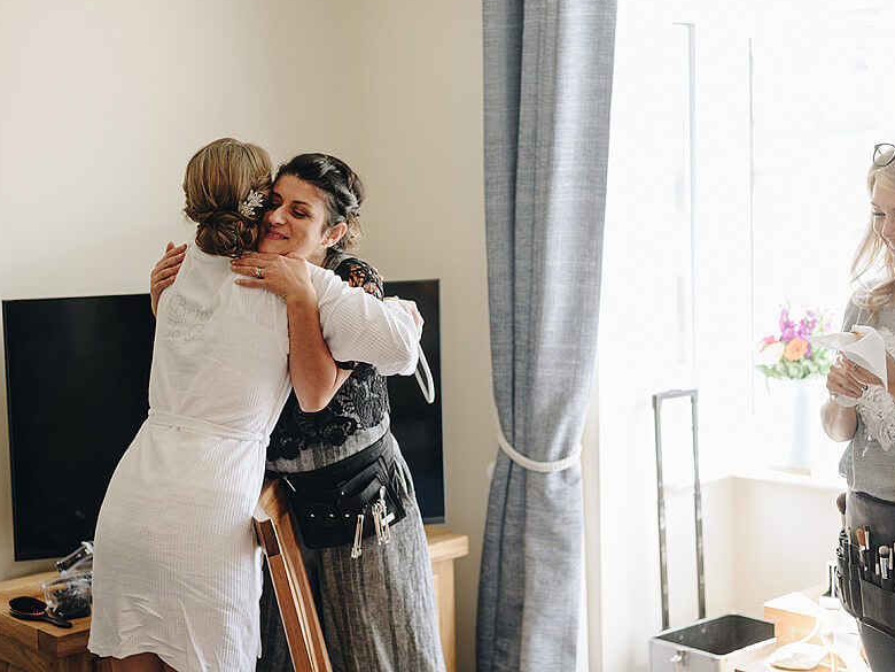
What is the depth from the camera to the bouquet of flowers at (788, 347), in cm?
321.1
